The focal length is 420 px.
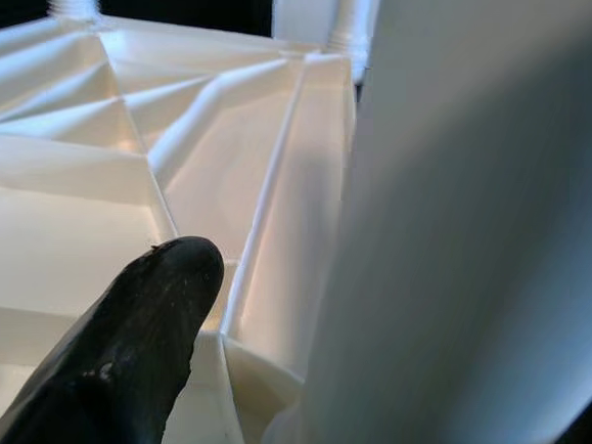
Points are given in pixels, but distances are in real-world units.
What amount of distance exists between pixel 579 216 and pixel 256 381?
0.310 ft

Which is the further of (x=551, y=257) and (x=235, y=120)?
(x=235, y=120)

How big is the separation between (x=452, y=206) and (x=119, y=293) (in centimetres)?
5.5

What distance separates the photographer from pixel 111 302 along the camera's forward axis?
67 mm

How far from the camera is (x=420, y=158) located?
41 millimetres

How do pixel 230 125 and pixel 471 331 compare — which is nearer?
pixel 471 331

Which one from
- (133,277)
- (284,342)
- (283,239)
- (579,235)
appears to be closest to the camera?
(579,235)

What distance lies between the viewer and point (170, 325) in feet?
0.229

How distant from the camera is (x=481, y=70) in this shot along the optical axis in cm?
4.7

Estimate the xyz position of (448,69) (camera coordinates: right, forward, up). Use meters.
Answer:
(0.024, 0.064, 0.024)

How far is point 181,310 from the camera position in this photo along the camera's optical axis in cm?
7.4

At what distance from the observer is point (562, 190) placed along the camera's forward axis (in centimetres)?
3.5

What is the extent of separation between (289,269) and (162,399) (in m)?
0.105

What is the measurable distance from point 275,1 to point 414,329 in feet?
1.878

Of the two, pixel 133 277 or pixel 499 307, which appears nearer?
pixel 499 307

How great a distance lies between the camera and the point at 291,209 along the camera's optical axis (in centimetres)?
21.1

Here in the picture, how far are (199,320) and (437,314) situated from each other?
0.168 ft

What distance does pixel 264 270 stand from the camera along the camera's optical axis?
0.167 metres

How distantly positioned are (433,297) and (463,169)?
0.014 m

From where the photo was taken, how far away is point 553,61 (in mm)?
32

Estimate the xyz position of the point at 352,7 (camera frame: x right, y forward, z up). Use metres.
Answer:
(0.058, 0.415, 0.222)

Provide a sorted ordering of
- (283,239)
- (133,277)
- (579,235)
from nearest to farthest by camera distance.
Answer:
(579,235)
(133,277)
(283,239)

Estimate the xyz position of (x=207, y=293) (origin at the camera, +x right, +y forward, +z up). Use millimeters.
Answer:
(-18, 84, -14)
